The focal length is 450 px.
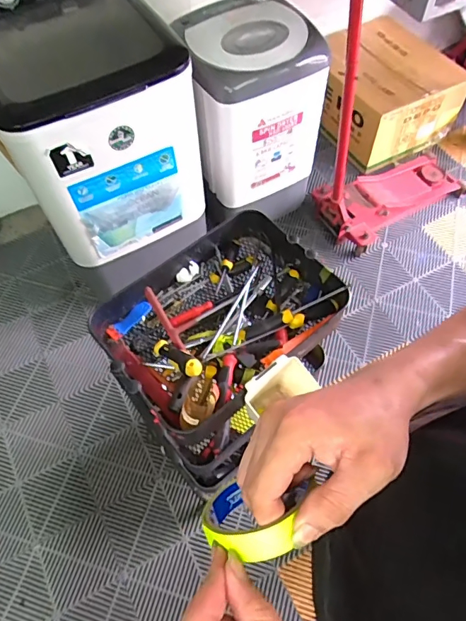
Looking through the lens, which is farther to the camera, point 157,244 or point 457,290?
point 457,290

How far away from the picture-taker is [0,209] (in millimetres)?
1947

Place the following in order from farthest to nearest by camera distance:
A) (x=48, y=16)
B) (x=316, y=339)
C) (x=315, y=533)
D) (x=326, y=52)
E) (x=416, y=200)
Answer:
1. (x=416, y=200)
2. (x=326, y=52)
3. (x=48, y=16)
4. (x=316, y=339)
5. (x=315, y=533)

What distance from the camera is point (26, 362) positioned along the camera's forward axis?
5.259 ft

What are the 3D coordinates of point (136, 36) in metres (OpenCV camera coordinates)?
(-0.263, -0.747, 1.245)

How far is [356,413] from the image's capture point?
0.269 m

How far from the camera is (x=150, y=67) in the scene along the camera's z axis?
1044mm

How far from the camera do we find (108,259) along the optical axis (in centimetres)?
144.4

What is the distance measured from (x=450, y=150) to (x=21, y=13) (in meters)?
1.771

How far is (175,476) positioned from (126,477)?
0.501 feet

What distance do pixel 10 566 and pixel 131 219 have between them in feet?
3.527

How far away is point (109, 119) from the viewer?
1.082 meters

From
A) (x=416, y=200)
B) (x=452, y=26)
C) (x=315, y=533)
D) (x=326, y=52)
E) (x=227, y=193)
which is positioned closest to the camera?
(x=315, y=533)

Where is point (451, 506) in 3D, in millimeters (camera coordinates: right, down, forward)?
(129, 116, 260)

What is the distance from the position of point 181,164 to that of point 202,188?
0.170 meters

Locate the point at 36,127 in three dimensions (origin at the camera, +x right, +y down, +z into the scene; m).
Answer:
(-0.443, -0.411, 1.022)

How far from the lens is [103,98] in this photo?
1.045 m

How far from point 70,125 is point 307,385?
2.620 ft

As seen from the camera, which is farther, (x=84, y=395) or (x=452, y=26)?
(x=452, y=26)

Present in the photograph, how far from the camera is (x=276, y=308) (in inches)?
34.56

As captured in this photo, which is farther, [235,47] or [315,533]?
[235,47]

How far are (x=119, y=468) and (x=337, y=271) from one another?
1.082 metres

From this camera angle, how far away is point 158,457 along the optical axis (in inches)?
56.05
